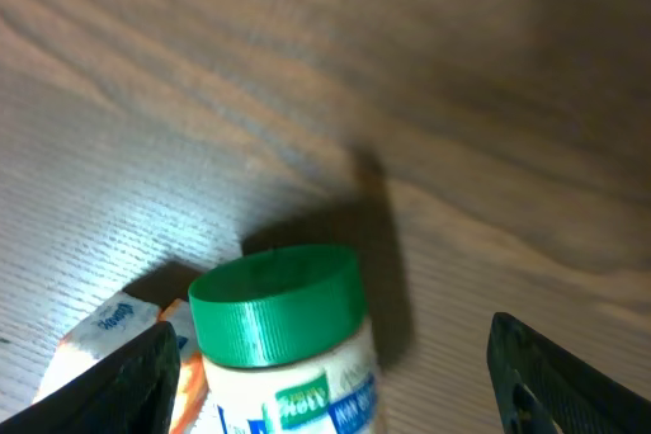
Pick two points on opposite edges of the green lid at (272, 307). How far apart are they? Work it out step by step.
Actual size: about 6.0 cm
Edge pixels: (194, 323), (362, 290)
Apparent size = sqrt((362 - 194)^2 + (323 - 290)^2) = 171 px
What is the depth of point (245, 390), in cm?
13.0
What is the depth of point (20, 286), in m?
0.197
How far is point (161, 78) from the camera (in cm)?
18.3
